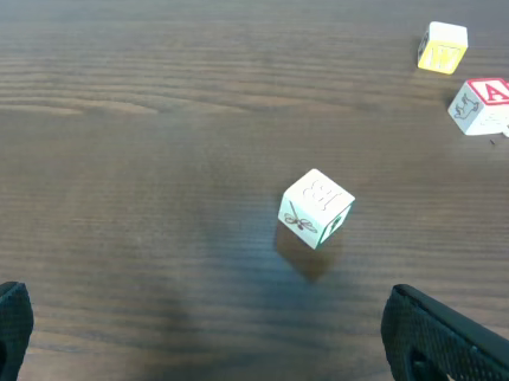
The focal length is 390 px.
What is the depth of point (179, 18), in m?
0.404
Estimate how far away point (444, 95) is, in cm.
32.2
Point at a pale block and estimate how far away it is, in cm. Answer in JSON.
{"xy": [487, 104], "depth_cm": 27.0}
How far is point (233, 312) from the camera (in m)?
0.209
